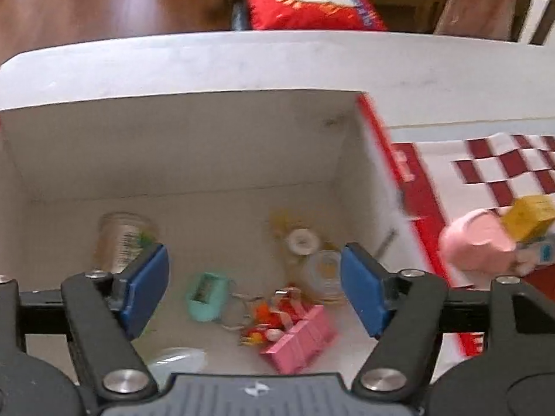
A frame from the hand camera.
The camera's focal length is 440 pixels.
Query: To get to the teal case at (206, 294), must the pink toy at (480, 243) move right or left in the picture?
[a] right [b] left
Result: b
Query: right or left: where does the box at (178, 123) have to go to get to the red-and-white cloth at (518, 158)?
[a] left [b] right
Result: b
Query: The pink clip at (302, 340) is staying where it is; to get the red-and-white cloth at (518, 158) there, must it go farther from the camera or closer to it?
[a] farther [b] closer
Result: b
